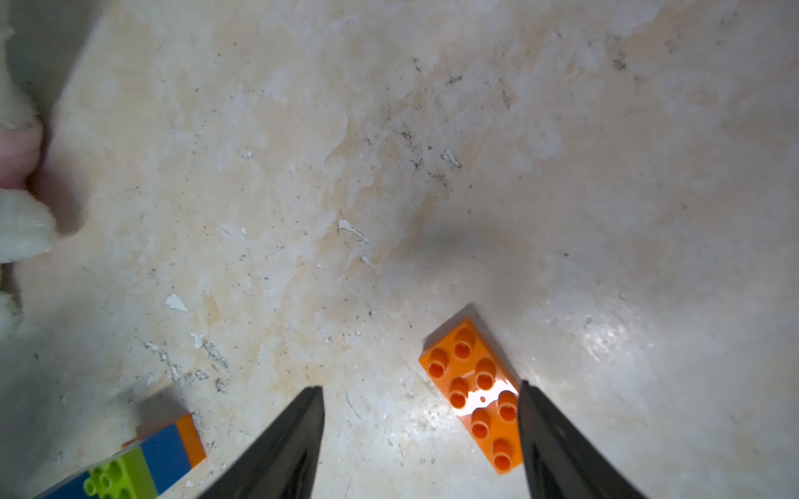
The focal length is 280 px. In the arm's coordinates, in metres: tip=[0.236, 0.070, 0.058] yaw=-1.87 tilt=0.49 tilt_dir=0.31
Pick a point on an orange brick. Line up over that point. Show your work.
Orange brick: pixel (462, 364)
Spot straight below the gripper: (439, 347)
Error right in the image: about 0.011 m
Error up in the image: about -0.006 m
Image right, in the arm's axes = (cos(yaw), sin(yaw)) = (cos(-1.87), sin(-1.87)) = (-0.295, -0.956)
Image up, in the arm's axes = (-sin(yaw), cos(yaw)) = (0.956, -0.295)
Move = error right * image right + error up * image up = 0.011 * (-0.295, -0.956) + (-0.006) * (0.956, -0.295) = (-0.009, -0.009) m
Goal = tip + move = (0.236, 0.070) + (-0.009, -0.009) = (0.227, 0.061) m
Distance to move = sqrt((-0.009)^2 + (-0.009)^2) = 0.013 m
Already lined up (within 0.02 m)? 0.013 < 0.02, so yes
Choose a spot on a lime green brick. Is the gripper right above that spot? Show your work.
Lime green brick: pixel (120, 479)
Spot straight below the gripper: (439, 347)
Error right in the image: about -0.167 m
Error up in the image: about -0.075 m
Image right, in the arm's axes = (cos(yaw), sin(yaw)) = (cos(-1.87), sin(-1.87)) = (-0.295, -0.956)
Image up, in the arm's axes = (-sin(yaw), cos(yaw)) = (0.956, -0.295)
Move = error right * image right + error up * image up = -0.167 * (-0.295, -0.956) + (-0.075) * (0.956, -0.295) = (-0.022, 0.182) m
Goal = tip + move = (0.236, 0.070) + (-0.022, 0.182) = (0.214, 0.252) m
Distance to move = sqrt((-0.022)^2 + 0.182^2) = 0.183 m
Lined up (within 0.02 m)? 0.183 >= 0.02, so no
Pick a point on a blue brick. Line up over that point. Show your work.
Blue brick: pixel (162, 448)
Spot straight below the gripper: (439, 347)
Error right in the image: about -0.170 m
Error up in the image: about -0.076 m
Image right, in the arm's axes = (cos(yaw), sin(yaw)) = (cos(-1.87), sin(-1.87)) = (-0.295, -0.956)
Image up, in the arm's axes = (-sin(yaw), cos(yaw)) = (0.956, -0.295)
Move = error right * image right + error up * image up = -0.170 * (-0.295, -0.956) + (-0.076) * (0.956, -0.295) = (-0.023, 0.185) m
Goal = tip + move = (0.236, 0.070) + (-0.023, 0.185) = (0.213, 0.255) m
Distance to move = sqrt((-0.023)^2 + 0.185^2) = 0.186 m
Already lined up (within 0.02 m)? 0.186 >= 0.02, so no
